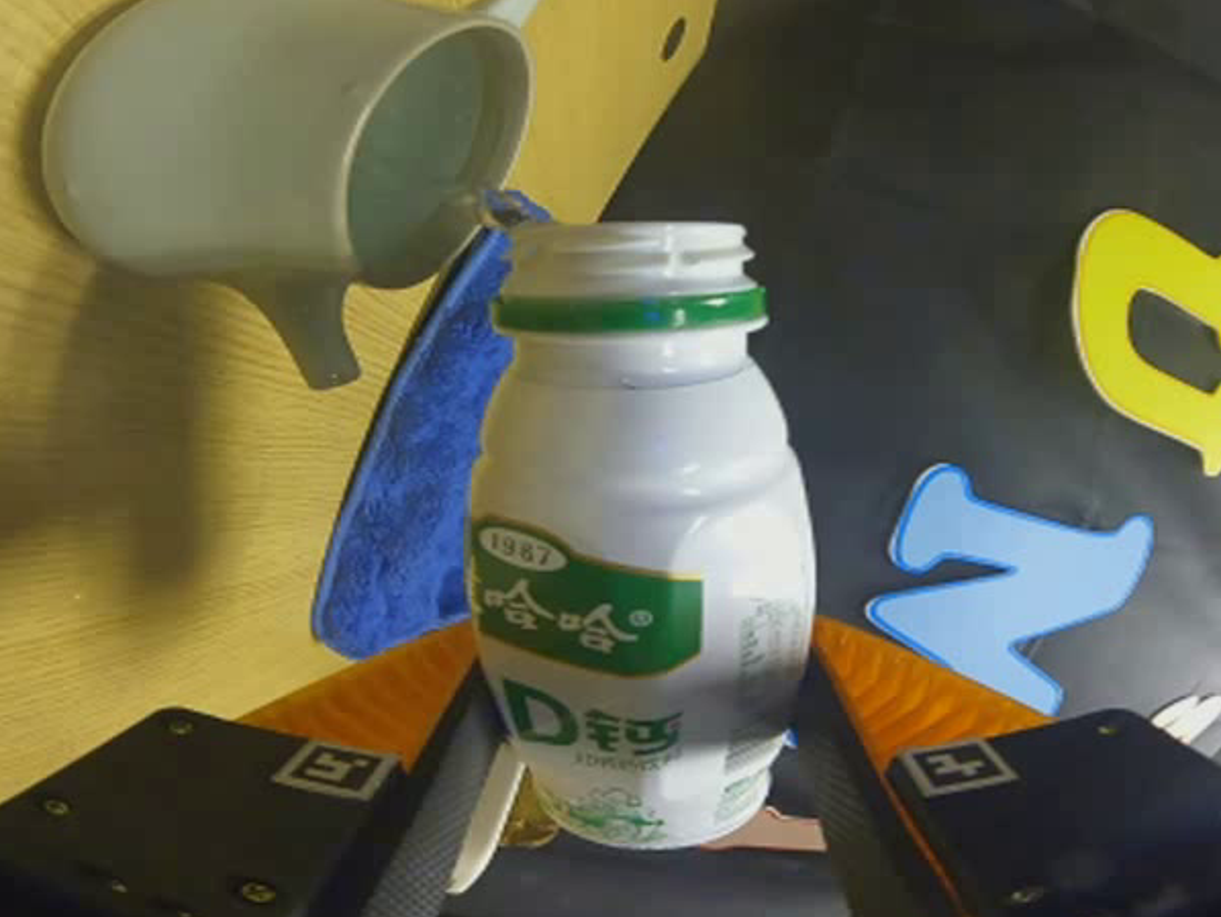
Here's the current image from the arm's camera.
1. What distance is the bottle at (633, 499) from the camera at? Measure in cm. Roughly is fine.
9
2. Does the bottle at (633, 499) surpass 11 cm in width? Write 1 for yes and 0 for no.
0
